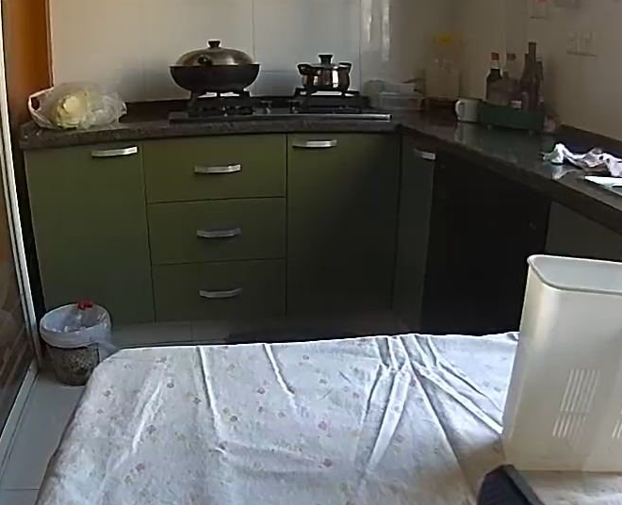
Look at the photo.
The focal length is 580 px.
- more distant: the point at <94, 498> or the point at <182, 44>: The point at <182, 44>
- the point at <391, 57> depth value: 8.1 ft
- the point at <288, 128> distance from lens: 6.3 ft
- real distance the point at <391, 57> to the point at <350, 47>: 0.6 ft
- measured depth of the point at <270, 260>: 6.8 ft
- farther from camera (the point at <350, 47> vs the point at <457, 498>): The point at <350, 47>
